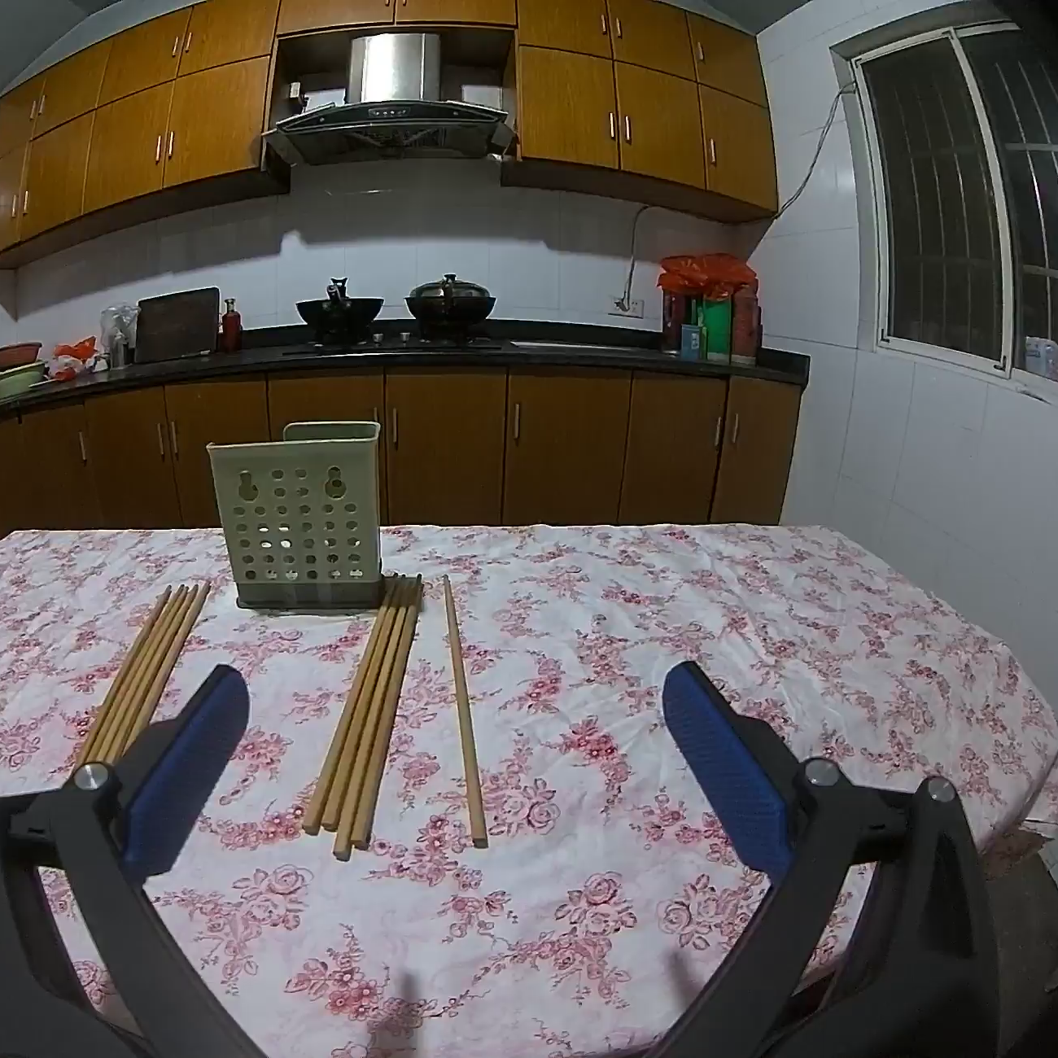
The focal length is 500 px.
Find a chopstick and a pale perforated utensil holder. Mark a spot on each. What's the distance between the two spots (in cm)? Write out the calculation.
Chopstick: at (323, 791), depth ~ 23.2 cm
Pale perforated utensil holder: at (296, 501), depth ~ 36.5 cm
Difference across the image ~ 16.8 cm
Depth difference = 36.5 - 23.2 = 13.3 cm
Total distance = sqrt(difference across the image**2 + depth difference**2) = sqrt(16.8**2 + 13.3**2) = 21.4 cm
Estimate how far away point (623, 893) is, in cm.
17.8
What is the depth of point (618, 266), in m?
1.860
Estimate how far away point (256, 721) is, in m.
0.278
